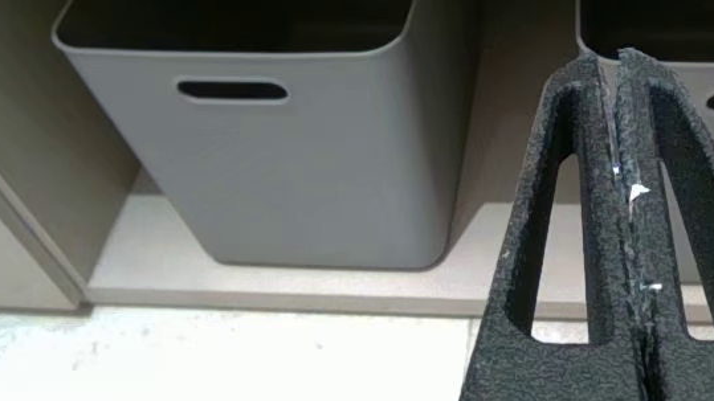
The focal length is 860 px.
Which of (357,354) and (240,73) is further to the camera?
(357,354)

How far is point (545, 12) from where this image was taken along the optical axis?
999mm

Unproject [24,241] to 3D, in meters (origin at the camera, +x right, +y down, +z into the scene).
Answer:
(-0.277, 0.032, 0.812)

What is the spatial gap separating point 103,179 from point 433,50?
0.387 m

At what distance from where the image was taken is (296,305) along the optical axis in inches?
34.20

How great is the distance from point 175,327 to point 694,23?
0.598 metres

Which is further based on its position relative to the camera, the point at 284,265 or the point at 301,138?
the point at 284,265

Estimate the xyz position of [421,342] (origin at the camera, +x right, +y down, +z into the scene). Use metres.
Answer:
(0.063, 0.132, 0.828)

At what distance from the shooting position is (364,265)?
0.832 m

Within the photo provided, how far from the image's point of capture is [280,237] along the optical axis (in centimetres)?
81.2

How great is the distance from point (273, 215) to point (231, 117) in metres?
0.138

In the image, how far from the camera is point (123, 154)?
93.8 cm

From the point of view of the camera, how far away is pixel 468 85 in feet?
2.866

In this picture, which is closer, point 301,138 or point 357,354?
point 301,138

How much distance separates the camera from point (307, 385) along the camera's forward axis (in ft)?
2.717

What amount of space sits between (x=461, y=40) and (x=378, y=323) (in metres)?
0.284

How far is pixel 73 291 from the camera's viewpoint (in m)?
0.888

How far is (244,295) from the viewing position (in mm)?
871

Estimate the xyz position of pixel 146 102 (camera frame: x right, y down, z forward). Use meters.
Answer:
(-0.151, -0.074, 0.672)

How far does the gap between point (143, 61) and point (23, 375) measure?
0.403 m

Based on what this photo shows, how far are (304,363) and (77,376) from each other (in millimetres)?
211
